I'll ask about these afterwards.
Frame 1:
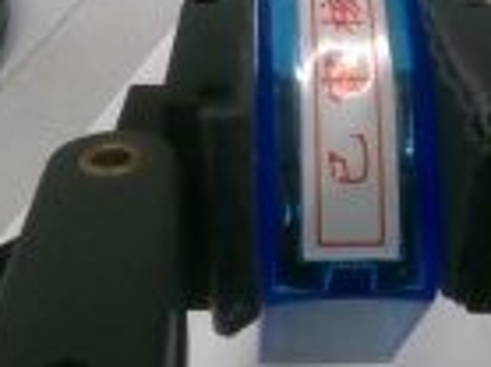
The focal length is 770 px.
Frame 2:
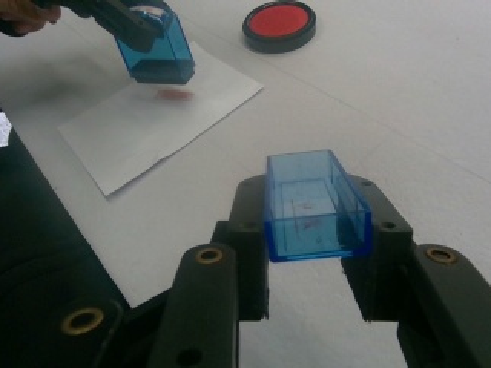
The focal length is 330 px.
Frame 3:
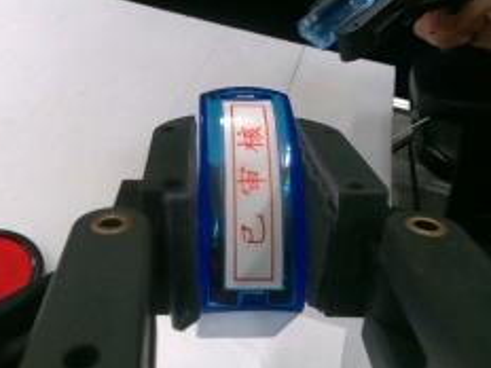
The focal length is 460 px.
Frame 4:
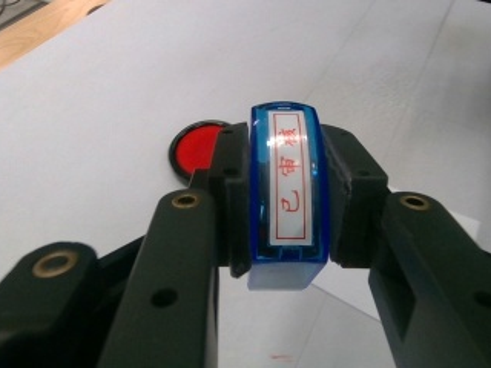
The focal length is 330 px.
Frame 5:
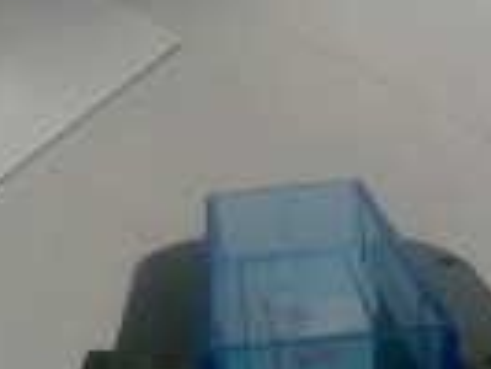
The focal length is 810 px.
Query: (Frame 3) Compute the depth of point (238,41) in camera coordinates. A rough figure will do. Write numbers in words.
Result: Five hundred twenty-five millimetres.
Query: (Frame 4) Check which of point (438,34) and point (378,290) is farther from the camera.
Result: Point (438,34).
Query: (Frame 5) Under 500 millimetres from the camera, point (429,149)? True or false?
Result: True.
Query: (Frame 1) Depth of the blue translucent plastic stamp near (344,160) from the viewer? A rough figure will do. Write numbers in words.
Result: Ninety-four millimetres.
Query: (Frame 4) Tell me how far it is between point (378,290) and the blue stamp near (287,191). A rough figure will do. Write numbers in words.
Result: Thirty-six millimetres.
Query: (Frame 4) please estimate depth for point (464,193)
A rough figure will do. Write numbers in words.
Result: Two hundred sixty-six millimetres.
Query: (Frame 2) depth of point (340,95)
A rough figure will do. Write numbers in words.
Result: Two hundred fifty-five millimetres.
